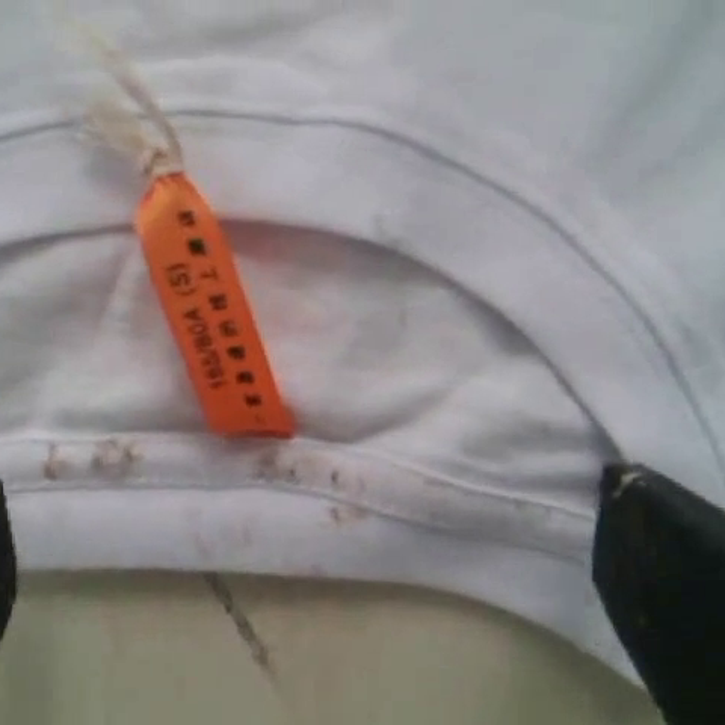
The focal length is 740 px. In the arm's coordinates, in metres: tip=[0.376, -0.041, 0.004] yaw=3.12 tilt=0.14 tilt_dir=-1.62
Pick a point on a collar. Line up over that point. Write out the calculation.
Collar: at (310, 500)
Going straight down, the gripper lands at: (299, 458)
Gap right in the picture ≈ 0.002 m
Gap up in the picture ≈ -0.009 m
Picture right, in the arm's axes = (cos(yaw), sin(yaw)) = (cos(3.12), sin(3.12)) = (-1.000, 0.022)
Picture up, in the arm's axes = (-sin(yaw), cos(yaw)) = (-0.022, -1.000)
Move = gap right × picture right + gap up × picture up = 0.002 × (-1.000, 0.022) + (-0.009) × (-0.022, -1.000) = (-0.002, 0.009) m
Target = tip + move = (0.376, -0.041) + (-0.002, 0.009) = (0.374, -0.032) m
Distance to move = √((-0.002)² + 0.009²) = 0.009 m
Lined up before the move (within 0.02 m)? 0.009 < 0.02, so yes
